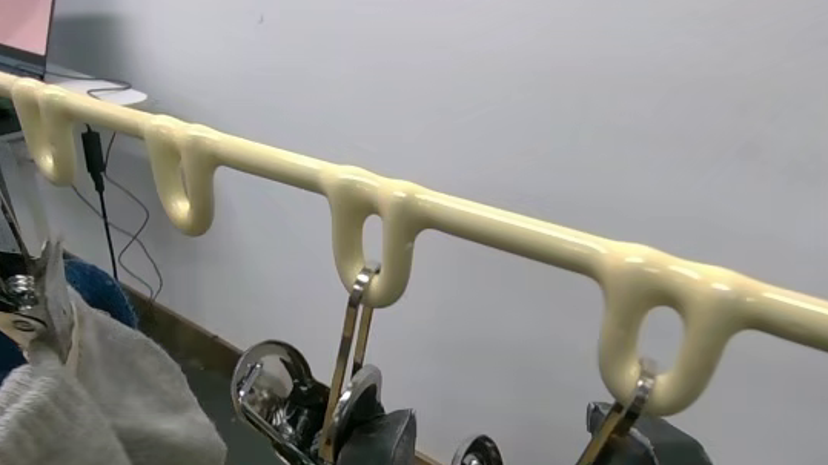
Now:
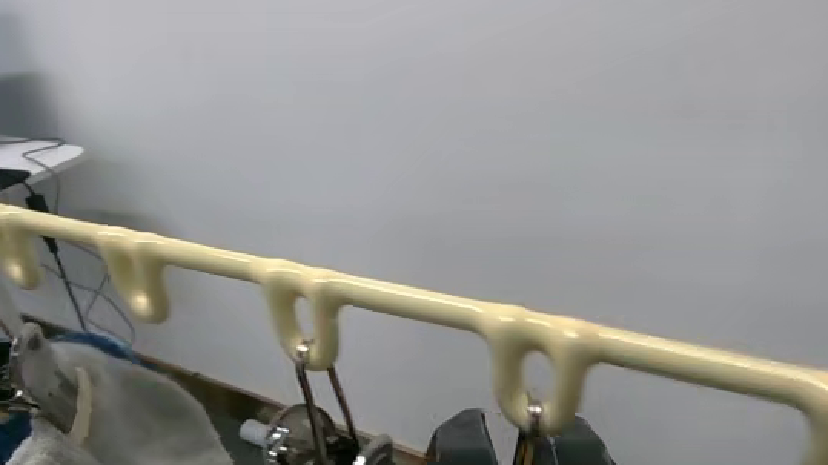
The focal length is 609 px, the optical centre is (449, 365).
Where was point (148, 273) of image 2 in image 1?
moved
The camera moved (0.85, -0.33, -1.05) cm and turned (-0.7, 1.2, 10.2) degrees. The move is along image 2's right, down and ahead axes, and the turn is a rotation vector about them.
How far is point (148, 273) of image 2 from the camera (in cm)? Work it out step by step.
In image 1: it moved, so can't triangulate
Estimated depth ≈ 11.6 cm
